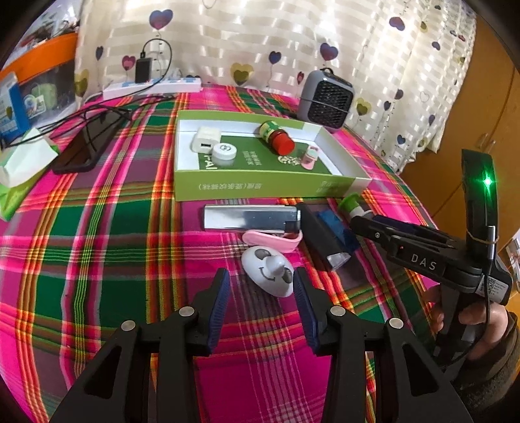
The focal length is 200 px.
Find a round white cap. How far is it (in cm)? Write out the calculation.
Pixel: (224, 152)
Endpoints: (211, 151), (237, 151)
Apparent span = 237 - 211 = 26 px
Real span ≈ 2.8 cm
Distance = focal length * real span / apparent span = 200 * 2.8 / 26 = 21.5 cm
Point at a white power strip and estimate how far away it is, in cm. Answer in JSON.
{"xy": [185, 84], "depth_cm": 36.8}
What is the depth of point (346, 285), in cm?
16.3
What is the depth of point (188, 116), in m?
0.239
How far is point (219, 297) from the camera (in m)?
0.089
